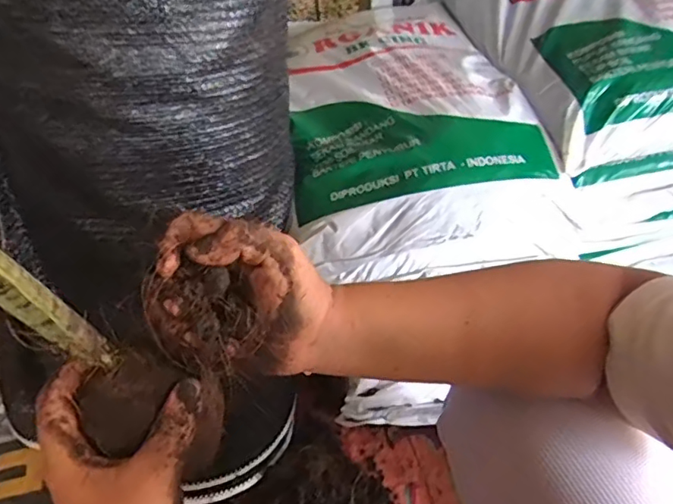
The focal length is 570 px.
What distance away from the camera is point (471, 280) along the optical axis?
14.57 inches

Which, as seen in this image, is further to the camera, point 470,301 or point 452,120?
point 452,120

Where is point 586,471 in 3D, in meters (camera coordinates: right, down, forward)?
(0.175, 0.153, 0.393)

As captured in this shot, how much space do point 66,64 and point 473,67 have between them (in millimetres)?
461

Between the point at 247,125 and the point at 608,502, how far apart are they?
40.7 cm

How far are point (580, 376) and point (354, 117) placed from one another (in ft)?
1.264

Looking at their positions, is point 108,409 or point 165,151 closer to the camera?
point 108,409

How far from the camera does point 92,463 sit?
0.313m

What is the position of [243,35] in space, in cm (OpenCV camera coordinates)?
(-7.6, -17.8, 46.4)

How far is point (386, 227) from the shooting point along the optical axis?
56.9 cm

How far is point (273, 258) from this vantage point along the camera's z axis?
1.022ft

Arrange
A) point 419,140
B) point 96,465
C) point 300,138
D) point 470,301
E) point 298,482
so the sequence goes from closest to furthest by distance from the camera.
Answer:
point 96,465 < point 470,301 < point 419,140 < point 300,138 < point 298,482

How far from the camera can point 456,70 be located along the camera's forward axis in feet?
2.178

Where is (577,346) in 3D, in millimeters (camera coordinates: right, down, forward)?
(154, 60, 357)

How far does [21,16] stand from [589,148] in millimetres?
534

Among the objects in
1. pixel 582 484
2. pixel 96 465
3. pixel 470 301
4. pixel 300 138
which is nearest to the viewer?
pixel 96 465

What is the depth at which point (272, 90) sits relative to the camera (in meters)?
0.526

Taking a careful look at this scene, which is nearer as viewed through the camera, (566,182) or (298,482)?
(566,182)

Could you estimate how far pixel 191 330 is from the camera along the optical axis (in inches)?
12.40

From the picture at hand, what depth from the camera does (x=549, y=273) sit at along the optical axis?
384mm

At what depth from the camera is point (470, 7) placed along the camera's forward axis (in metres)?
0.758

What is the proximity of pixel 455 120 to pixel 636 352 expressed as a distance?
0.351 meters

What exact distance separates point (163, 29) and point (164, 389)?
0.262m
